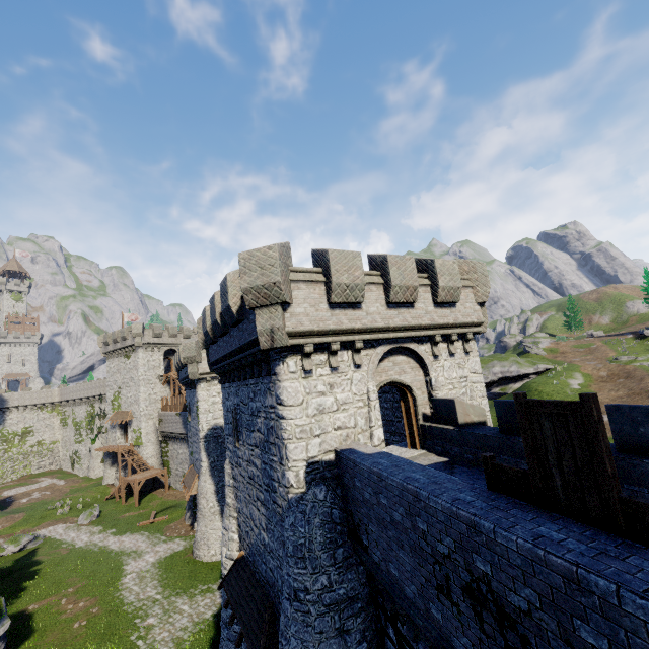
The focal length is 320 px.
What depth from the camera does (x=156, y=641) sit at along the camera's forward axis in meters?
17.4

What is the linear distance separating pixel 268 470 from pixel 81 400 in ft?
218

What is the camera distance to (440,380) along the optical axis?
13.5 m

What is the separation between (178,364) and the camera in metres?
31.1

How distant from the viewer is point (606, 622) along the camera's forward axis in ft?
10.6

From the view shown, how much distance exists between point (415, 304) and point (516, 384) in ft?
166

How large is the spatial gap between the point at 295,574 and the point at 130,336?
4817 centimetres

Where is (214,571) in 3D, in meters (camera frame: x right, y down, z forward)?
(-7.94, 17.82, 23.42)

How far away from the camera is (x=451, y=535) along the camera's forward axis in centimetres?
539

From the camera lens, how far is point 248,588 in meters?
13.0

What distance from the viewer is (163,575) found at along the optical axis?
23.7 meters

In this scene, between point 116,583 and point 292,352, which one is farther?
point 116,583

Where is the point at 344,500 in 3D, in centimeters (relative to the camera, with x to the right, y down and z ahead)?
(61, 546, 1008)

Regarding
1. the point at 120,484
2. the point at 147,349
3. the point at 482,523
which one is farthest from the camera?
the point at 147,349

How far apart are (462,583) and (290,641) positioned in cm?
679

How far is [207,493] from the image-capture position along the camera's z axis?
25.9m

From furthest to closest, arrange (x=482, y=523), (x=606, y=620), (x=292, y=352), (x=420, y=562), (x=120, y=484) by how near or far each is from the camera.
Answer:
(x=120, y=484) > (x=292, y=352) > (x=420, y=562) > (x=482, y=523) > (x=606, y=620)

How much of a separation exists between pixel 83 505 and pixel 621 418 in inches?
2187

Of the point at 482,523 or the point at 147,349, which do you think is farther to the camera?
the point at 147,349

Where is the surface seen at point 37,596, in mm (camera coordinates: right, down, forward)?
(-20446, 19364, 23078)

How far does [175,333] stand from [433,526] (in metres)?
52.8

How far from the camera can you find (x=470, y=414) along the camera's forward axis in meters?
11.4

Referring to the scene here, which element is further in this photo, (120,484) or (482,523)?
(120,484)
